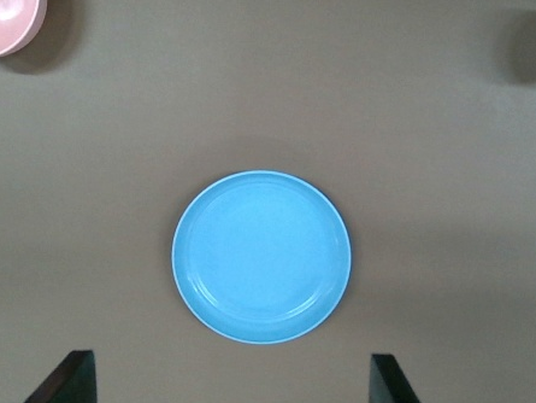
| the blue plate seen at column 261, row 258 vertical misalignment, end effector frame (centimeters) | down: 5.6 |
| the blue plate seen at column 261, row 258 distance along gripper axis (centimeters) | 36.5 |
